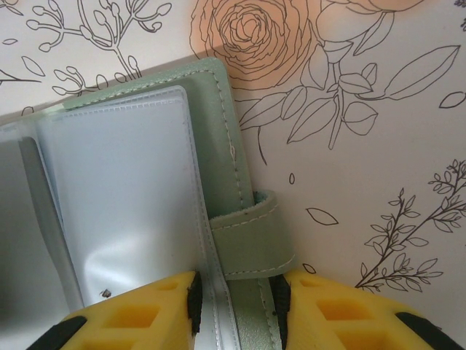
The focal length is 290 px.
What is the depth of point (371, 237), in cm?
8.5
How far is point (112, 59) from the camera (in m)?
0.096
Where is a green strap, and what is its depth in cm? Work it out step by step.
Location: (251, 244)
Edges: (216, 248), (286, 227)
Apparent size = √((286 - 216)² + (248 - 227)²) = 73 px
Physical size ≈ 2.2 cm
Distance from the camera = focal length · physical size / apparent size = 290 · 2.2 / 73 = 8.7 cm
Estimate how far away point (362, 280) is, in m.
0.088
